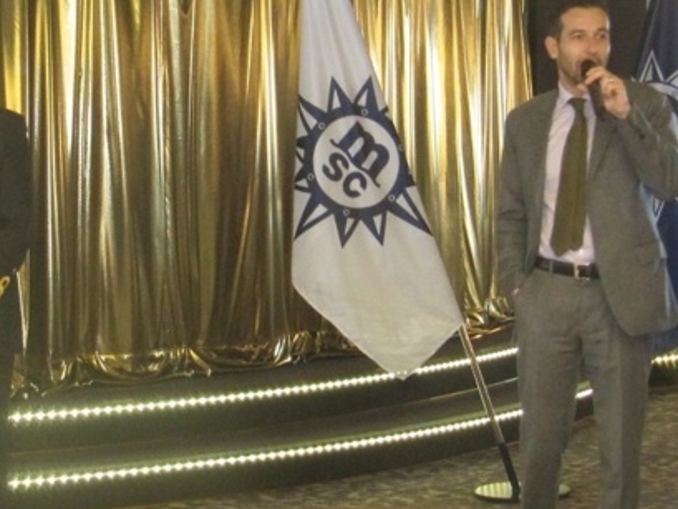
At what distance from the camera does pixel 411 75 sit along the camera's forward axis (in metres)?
7.37

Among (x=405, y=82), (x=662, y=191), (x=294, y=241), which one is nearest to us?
(x=662, y=191)

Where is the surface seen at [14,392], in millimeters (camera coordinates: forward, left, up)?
(6346, 1288, -545)

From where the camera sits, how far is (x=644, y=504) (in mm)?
6075

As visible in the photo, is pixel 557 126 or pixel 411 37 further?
pixel 411 37

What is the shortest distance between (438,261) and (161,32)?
1.57 metres

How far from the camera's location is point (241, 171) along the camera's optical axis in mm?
6800

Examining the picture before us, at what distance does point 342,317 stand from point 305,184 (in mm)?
514

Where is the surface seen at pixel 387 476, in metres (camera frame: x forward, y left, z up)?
(6.61, -0.20, -0.91)

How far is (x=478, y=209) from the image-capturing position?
25.3 feet

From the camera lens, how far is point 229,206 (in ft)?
22.3

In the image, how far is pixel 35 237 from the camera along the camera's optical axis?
642 cm

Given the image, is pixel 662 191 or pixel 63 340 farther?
pixel 63 340

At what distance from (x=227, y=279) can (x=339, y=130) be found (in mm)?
1102

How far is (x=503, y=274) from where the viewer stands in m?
4.64

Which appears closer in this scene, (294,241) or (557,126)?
(557,126)

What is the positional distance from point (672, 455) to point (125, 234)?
256cm

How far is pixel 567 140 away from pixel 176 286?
2.58 meters

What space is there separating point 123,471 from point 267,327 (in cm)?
112

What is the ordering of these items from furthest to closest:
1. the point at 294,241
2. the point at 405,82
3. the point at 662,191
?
the point at 405,82 > the point at 294,241 > the point at 662,191

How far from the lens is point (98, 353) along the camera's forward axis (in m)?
6.56

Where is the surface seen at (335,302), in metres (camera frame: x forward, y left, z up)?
(5.98, 0.01, -0.18)

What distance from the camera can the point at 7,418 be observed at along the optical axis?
15.5ft
